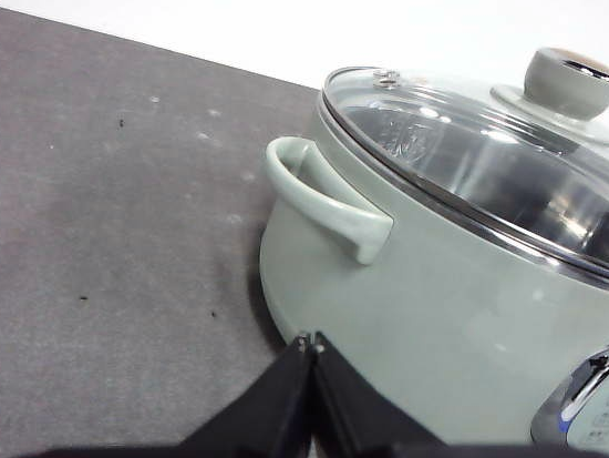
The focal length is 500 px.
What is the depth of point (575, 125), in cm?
26.7
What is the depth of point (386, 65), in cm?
80.2
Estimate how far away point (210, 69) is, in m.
0.691
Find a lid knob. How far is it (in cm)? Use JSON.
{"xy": [566, 82], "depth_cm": 25.1}
